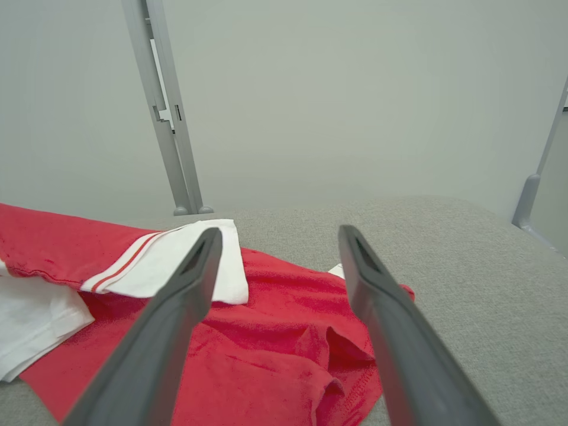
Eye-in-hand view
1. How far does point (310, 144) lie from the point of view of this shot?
Around 73.8 centimeters.
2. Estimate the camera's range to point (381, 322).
Around 7.5 centimeters.
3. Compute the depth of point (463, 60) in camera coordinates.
Around 68.2 centimeters.
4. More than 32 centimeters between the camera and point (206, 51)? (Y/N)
Y.
